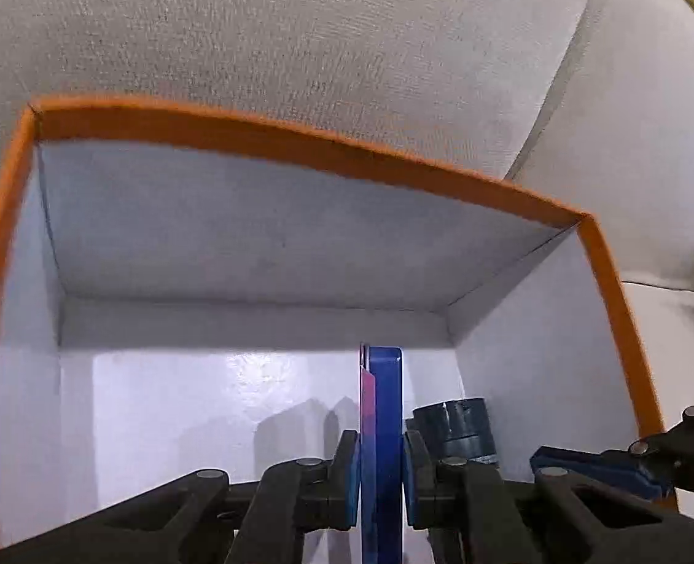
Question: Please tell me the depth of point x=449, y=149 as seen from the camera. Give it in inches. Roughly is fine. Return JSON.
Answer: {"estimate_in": 11}

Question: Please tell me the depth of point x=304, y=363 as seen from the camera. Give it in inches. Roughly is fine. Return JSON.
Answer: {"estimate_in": 9}

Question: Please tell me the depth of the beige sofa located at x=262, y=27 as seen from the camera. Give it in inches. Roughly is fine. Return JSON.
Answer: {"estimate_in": 8}

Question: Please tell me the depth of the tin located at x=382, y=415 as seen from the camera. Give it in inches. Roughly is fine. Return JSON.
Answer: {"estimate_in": 5}

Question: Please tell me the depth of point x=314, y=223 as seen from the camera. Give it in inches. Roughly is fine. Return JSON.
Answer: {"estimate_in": 7}

